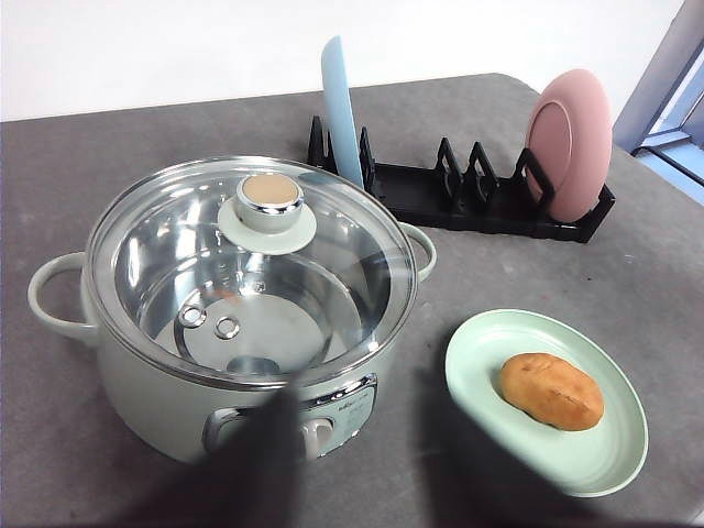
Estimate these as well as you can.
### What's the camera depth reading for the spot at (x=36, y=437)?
0.388 m

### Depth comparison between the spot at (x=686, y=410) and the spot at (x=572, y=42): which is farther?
the spot at (x=572, y=42)

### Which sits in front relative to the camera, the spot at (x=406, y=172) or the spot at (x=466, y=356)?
the spot at (x=466, y=356)

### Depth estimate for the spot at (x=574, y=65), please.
1.334 m

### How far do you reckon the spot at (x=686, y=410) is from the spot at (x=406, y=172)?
0.462 m

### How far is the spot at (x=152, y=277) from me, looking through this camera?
0.420 m

